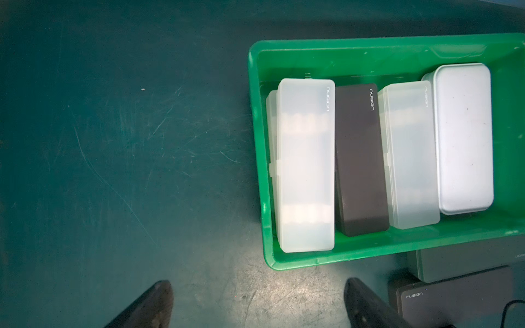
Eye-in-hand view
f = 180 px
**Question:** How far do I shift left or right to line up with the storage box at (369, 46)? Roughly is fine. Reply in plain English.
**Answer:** The left-right offset of the storage box at (369, 46) with respect to the end effector is 0.13 m to the right.

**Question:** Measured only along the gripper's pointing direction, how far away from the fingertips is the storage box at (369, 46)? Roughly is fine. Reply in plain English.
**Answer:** Along where the gripper points, the separation between its tips and the storage box at (369, 46) is 0.19 m.

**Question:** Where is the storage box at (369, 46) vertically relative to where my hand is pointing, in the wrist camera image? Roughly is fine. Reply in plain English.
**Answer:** In the gripper frame, the vertical correction needed to align with the storage box at (369, 46) is 0.11 m up.

